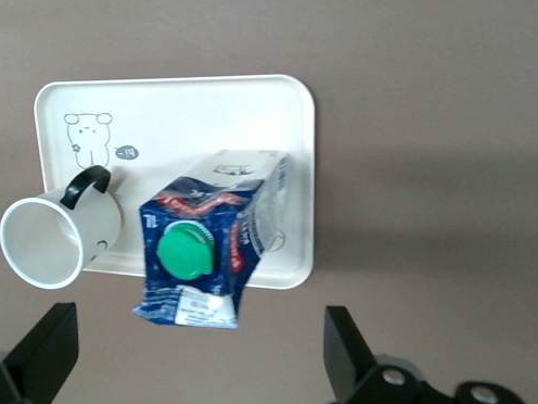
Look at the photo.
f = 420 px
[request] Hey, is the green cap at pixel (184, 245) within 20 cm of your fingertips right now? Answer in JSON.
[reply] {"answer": true}
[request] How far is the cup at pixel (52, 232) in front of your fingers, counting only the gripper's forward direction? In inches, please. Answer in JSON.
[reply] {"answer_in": 12.0}
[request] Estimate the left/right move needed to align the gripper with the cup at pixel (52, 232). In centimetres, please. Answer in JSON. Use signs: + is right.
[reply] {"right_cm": -18.9}
